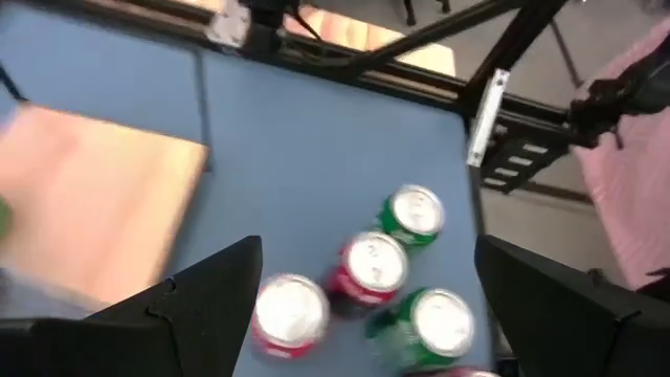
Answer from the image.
Of point column 437, row 26 and point column 220, row 323, the one in front from the camera's view is point column 220, row 323.
A straight line from point column 437, row 26 to point column 398, row 247 would be 34 cm long.
Measured in 3D, the distance from point column 446, row 123 to point column 387, row 35 is 21 cm.
Point column 446, row 123 sits 61 cm from the camera.
Along the camera's viewing axis, point column 65, row 79 is 44 cm out.
Of the two, point column 387, row 35 and point column 403, row 203, the farther is point column 387, row 35.
Measured in 3D, the distance from point column 65, row 79 to point column 403, row 203 is 47 cm.
From where the picture was taken, point column 398, row 247 is about 32 cm away.
